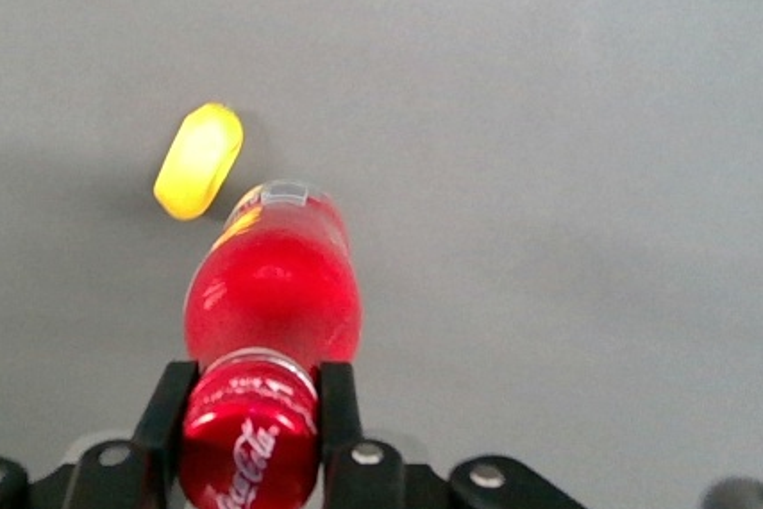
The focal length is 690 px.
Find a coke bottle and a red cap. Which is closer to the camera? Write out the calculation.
Coke bottle: at (274, 311), depth ≈ 16.1 cm
Red cap: at (251, 442), depth ≈ 11.6 cm
Compare the depths: 11.6 < 16.1
Closer to the camera: red cap
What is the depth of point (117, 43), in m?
0.477
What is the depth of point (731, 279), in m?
0.501
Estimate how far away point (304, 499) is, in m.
0.119
